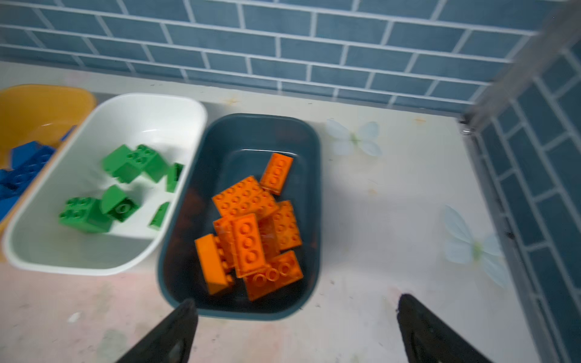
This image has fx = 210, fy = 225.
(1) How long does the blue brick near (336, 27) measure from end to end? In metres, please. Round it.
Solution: About 0.11 m, I think.
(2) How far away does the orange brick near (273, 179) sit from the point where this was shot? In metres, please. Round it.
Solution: 0.32 m or so.
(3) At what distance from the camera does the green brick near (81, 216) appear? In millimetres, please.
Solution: Estimated at 250 mm.
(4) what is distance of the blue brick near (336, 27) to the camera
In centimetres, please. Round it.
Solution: It's about 35 cm away.
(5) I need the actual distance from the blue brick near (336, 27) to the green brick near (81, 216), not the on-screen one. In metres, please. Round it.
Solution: Estimated: 0.45 m.
